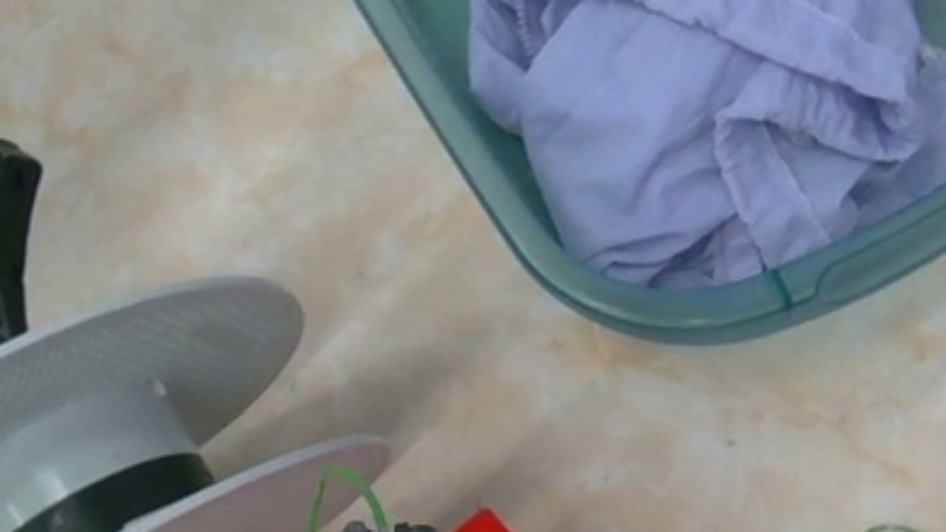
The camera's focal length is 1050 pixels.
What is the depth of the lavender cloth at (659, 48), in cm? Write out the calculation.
Physical span ≈ 19.3 cm
Edge pixels: (470, 48), (927, 48)
Apparent span = 927 - 470 = 457 px
Distance from the camera = focal length · physical span / apparent span = 1050 · 19.3 / 457 = 44.3 cm
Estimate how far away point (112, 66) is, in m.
0.578
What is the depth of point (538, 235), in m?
0.401
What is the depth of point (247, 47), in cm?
56.5
